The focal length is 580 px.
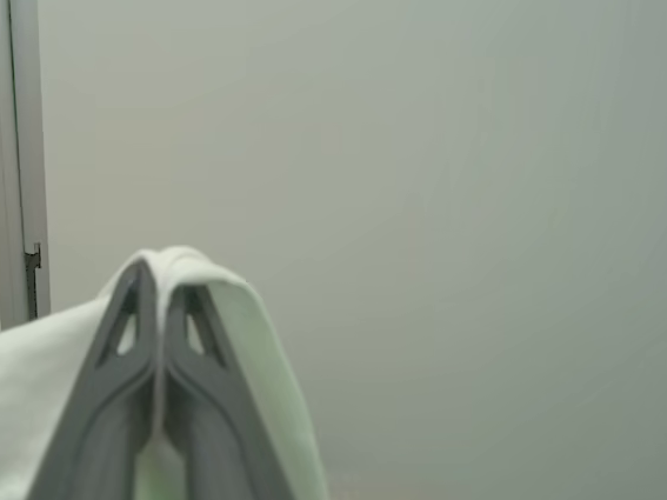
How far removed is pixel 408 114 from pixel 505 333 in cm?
32.6

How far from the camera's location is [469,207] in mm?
793

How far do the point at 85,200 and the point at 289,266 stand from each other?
274mm

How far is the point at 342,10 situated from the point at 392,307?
0.376 m

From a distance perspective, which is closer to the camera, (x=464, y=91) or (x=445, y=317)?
(x=464, y=91)

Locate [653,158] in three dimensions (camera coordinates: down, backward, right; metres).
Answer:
(-0.113, -0.832, 0.381)

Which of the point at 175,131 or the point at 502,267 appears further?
the point at 502,267

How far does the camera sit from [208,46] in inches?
25.86

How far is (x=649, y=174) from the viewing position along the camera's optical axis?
83.8cm

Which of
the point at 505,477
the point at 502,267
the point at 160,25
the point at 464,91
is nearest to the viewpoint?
the point at 160,25

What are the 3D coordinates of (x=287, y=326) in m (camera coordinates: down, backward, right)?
(0.101, -0.779, -0.061)

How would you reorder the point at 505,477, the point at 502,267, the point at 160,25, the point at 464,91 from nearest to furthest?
the point at 160,25
the point at 464,91
the point at 502,267
the point at 505,477

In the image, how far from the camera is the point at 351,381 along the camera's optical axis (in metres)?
0.827

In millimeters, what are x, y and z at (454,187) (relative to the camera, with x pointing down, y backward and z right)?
(-77, -781, 142)

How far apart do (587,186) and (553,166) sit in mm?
54

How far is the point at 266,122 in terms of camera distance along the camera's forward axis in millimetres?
699

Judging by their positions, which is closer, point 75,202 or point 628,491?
point 75,202

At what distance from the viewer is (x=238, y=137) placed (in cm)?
69.5

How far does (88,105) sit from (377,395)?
545 mm

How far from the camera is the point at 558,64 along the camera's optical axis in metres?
0.766

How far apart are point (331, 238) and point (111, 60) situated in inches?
13.68

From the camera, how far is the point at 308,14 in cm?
67.7

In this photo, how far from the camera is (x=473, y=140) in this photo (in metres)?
0.768
